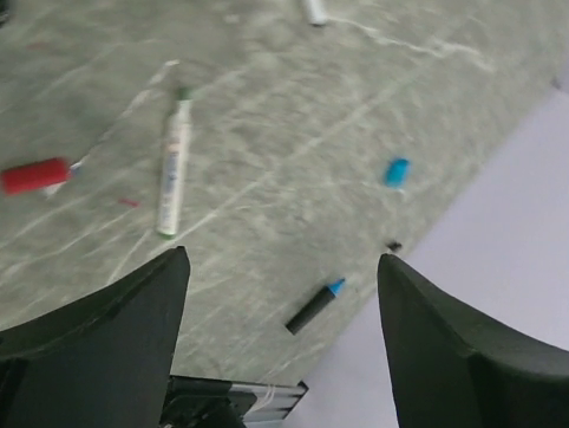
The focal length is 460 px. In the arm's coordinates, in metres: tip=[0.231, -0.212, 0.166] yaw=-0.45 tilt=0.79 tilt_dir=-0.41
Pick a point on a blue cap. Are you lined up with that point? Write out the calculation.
Blue cap: pixel (398, 170)
Spot straight below the gripper: (64, 71)
Offset right in the picture ~ 0.293 m
Offset up in the picture ~ -0.250 m
Picture right, in the arm's axes = (cos(yaw), sin(yaw)) = (cos(-0.45), sin(-0.45)) = (0.900, -0.435)
Picture up, in the arm's axes = (-sin(yaw), cos(yaw)) = (0.435, 0.900)
Move = offset right * picture right + offset up * picture up = 0.293 * (0.900, -0.435) + (-0.250) * (0.435, 0.900) = (0.155, -0.352) m
Goal = tip + move = (0.231, -0.212) + (0.155, -0.352) = (0.386, -0.564) m
Length of the move = sqrt(0.155**2 + (-0.352)**2) = 0.385 m
Lined up (within 0.02 m)? 0.385 >= 0.02, so no
